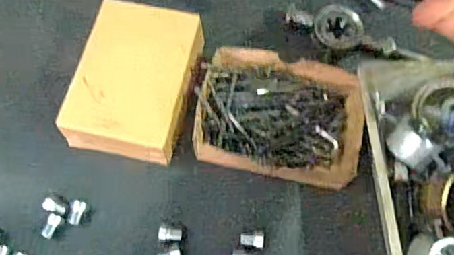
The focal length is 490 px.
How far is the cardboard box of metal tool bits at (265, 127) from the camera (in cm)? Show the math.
Edge pixels: (198, 97), (364, 133)
True span ≈ 18.6 cm
Span in the image = √((364 − 198)² + (133 − 97)²) = 170 px
Depth = focal length × true span / span in the image = 490 × 18.6 / 170 = 53.6 cm
